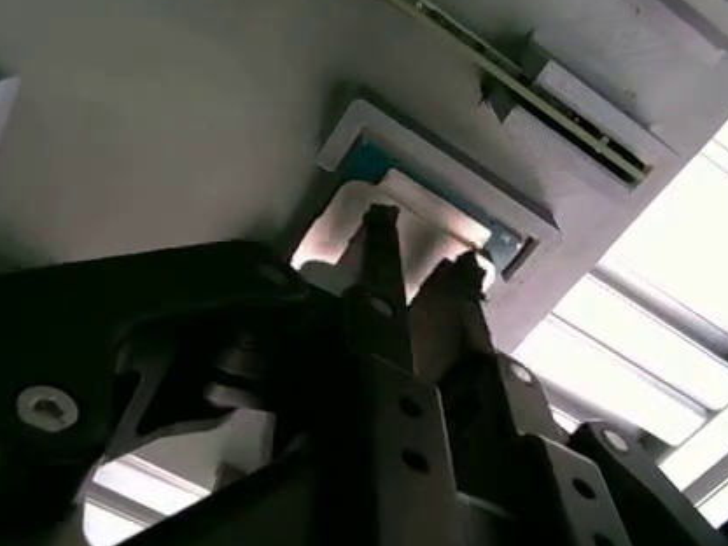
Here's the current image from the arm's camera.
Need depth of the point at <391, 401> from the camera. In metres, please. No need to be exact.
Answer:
The point at <391, 401> sits about 0.09m away.
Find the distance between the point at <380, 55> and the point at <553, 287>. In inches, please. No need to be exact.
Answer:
Looks like 3in.
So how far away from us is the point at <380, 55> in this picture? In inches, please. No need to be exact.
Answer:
Around 6in.
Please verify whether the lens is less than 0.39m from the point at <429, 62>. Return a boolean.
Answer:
true
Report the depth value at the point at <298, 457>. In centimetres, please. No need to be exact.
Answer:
I'd say 8cm.
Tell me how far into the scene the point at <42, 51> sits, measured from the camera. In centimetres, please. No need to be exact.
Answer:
Depth: 16cm.
